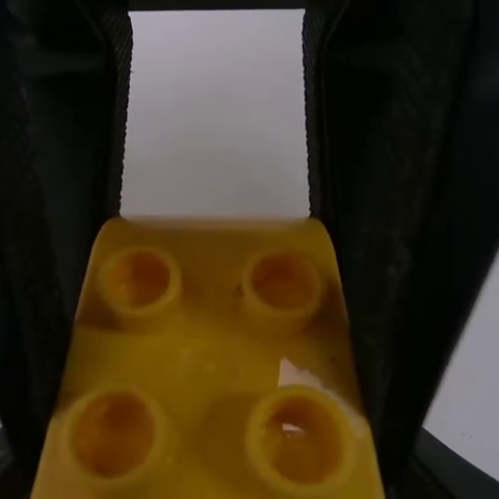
measured fingertip distance to the yellow block @ [160, 368] - 42 millimeters
